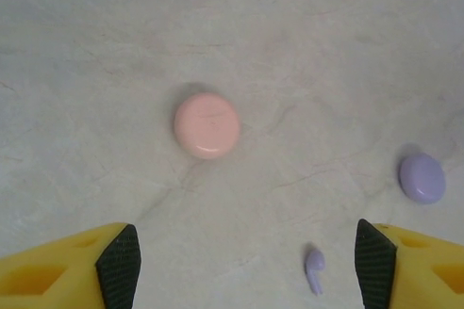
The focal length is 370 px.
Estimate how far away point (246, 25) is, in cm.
33.6
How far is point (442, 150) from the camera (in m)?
0.403
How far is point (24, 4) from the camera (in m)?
0.257
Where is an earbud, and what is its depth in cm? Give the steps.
Location: (314, 267)
Edges: (312, 291), (316, 249)
Apparent size = sqrt((316 - 312)**2 + (291 - 249)**2) = 42 px
Actual size ~ 3.2 cm
Depth = focal length * actual size / apparent size = 370 * 3.2 / 42 = 28.2 cm
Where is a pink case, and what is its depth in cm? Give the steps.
Location: (207, 124)
Edges: (174, 125), (240, 125)
Apparent size = 240 - 174 = 66 px
Actual size ~ 4.9 cm
Depth = focal length * actual size / apparent size = 370 * 4.9 / 66 = 27.5 cm
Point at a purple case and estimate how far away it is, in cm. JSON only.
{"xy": [422, 178], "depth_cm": 35.0}
